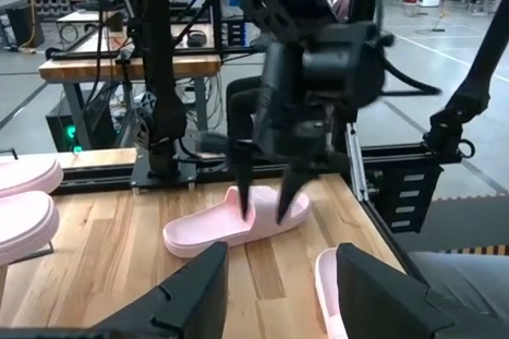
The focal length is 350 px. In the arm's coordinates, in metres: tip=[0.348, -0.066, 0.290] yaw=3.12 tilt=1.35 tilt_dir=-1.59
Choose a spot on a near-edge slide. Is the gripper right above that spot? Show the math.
Near-edge slide: at (326, 287)
Spot straight below the gripper: below the image
Error right in the image ≈ 0.083 m
Error up in the image ≈ 0.254 m
Image right, in the arm's axes = (cos(yaw), sin(yaw)) = (cos(3.12), sin(3.12)) = (-1.000, 0.022)
Image up, in the arm's axes = (-sin(yaw), cos(yaw)) = (-0.022, -1.000)
Move = error right * image right + error up * image up = 0.083 * (-1.000, 0.022) + 0.254 * (-0.022, -1.000) = (-0.089, -0.252) m
New position = tip + move = (0.348, -0.066) + (-0.089, -0.252) = (0.259, -0.318) m
Length of the move = sqrt((-0.089)^2 + (-0.252)^2) = 0.267 m
Lined up (within 0.02 m)? 0.267 >= 0.02, so no
